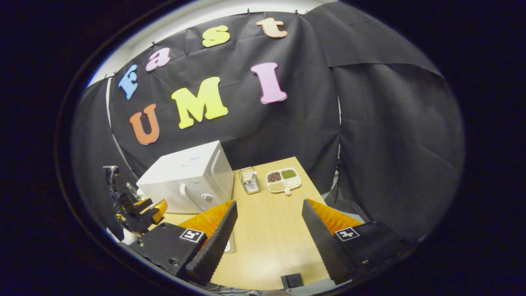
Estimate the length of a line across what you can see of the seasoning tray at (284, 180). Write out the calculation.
Real span ≈ 16.0 cm
Edges: (267, 186), (300, 178)
Span in the image = √((300 − 267)² + (186 − 178)²) = 34 px
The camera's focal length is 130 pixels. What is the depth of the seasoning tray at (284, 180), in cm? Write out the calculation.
Depth = focal length × real span / span in the image = 130 × 16.0 / 34 = 61.2 cm
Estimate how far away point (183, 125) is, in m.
0.76
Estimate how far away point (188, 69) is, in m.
0.61
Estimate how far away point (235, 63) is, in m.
0.66
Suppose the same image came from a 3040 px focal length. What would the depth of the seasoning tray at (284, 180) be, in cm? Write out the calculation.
Depth = focal length × real span / span in the image = 3040 × 16.0 / 34 = 1430.6 cm
